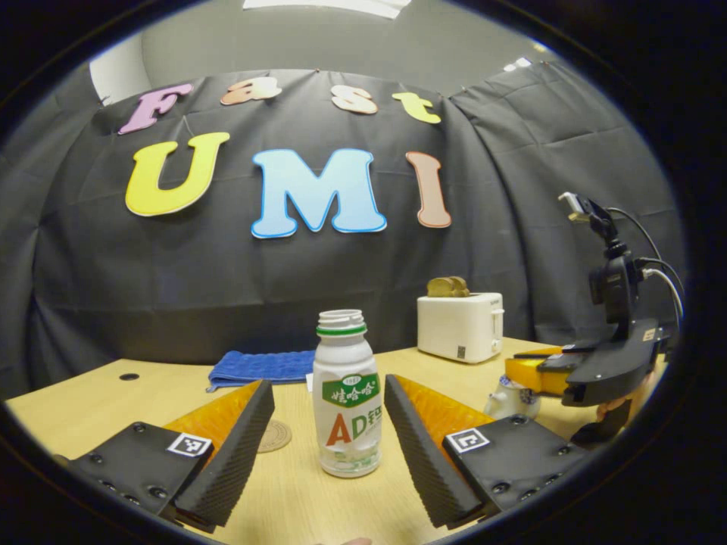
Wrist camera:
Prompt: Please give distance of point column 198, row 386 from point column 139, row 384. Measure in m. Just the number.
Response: 0.173

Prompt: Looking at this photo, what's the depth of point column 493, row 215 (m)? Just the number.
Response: 0.902

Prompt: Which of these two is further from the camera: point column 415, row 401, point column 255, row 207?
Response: point column 255, row 207

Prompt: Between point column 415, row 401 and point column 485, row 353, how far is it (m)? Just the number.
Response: 0.518

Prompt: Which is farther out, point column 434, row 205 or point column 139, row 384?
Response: point column 434, row 205

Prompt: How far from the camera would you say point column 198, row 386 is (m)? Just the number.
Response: 0.401

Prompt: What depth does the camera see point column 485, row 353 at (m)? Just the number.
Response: 0.518

